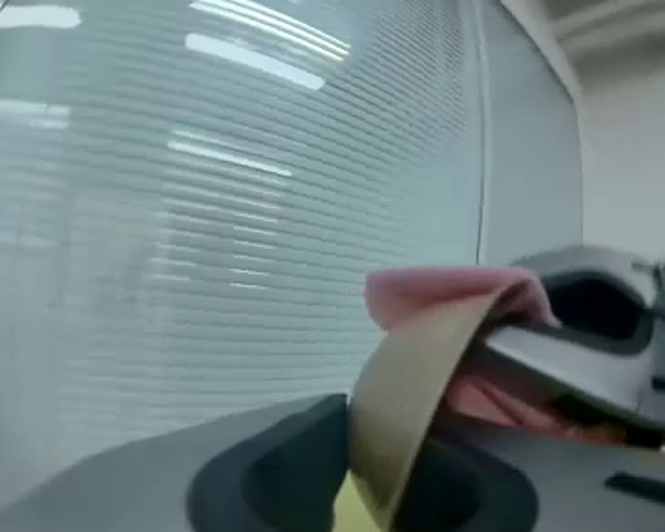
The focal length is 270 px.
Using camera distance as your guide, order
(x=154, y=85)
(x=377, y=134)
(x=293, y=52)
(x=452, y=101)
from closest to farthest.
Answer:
(x=154, y=85)
(x=293, y=52)
(x=377, y=134)
(x=452, y=101)

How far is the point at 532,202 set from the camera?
2.657 feet

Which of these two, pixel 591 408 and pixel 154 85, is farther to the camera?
pixel 154 85

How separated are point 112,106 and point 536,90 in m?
1.374

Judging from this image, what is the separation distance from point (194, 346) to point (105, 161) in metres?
0.290

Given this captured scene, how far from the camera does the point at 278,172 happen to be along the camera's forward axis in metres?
0.426

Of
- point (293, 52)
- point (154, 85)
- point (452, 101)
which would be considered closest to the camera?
point (154, 85)

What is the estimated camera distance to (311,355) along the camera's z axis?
1.568ft

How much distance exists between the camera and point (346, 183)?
484 mm

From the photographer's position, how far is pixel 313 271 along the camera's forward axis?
468 mm

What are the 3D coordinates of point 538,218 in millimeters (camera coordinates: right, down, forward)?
(739, -172, 836)

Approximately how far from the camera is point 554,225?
3.010 ft

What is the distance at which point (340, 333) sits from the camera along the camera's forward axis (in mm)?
502

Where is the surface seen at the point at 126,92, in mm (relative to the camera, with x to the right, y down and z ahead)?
(-294, -243, 304)

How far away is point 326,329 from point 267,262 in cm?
16.1

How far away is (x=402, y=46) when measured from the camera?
0.533m

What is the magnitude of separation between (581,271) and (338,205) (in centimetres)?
40.9

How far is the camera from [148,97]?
0.321 meters

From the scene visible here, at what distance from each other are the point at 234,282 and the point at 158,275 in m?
0.111

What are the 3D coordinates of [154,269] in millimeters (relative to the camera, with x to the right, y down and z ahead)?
(-249, 5, 353)

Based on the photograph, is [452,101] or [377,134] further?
[452,101]

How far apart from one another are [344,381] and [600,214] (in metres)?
1.573

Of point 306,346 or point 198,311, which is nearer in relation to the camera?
point 198,311
